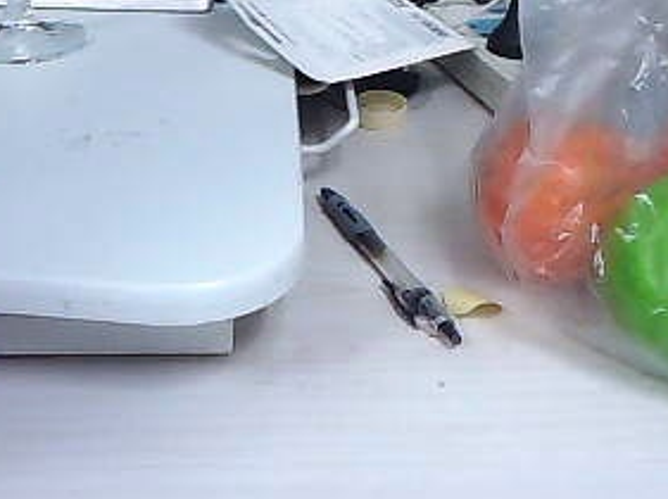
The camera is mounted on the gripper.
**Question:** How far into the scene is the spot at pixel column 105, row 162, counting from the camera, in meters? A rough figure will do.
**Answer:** 0.47m.

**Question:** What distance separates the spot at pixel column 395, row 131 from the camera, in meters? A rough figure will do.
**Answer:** 0.65m.

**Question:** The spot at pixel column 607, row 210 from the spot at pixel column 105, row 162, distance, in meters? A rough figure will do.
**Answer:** 0.21m.

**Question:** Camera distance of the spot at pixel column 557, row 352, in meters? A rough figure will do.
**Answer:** 0.46m.

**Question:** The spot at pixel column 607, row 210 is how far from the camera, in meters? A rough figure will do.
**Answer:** 0.43m.

